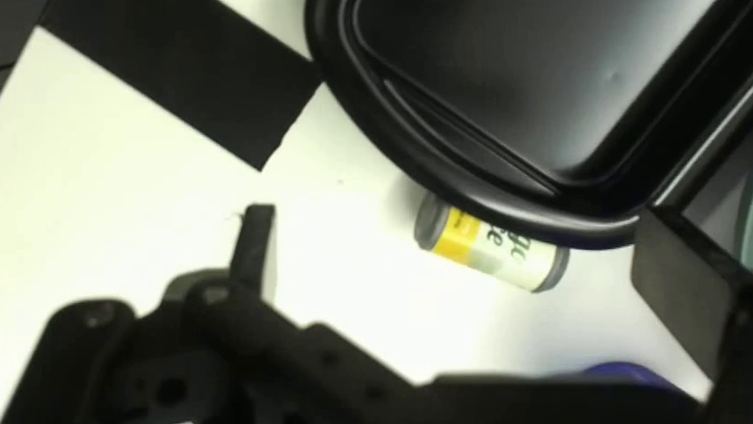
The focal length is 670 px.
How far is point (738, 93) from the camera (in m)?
0.230
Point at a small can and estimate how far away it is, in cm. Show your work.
Location: (473, 242)
Endpoints: (418, 217), (561, 275)
Apparent span = √((561 − 418)² + (275 − 217)²) = 154 px
Actual span ≈ 5.6 cm
Distance = focal length × actual span ÷ apparent span = 670 × 5.6 ÷ 154 = 24.4 cm
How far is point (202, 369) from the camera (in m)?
0.114
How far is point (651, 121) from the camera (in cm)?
25.5
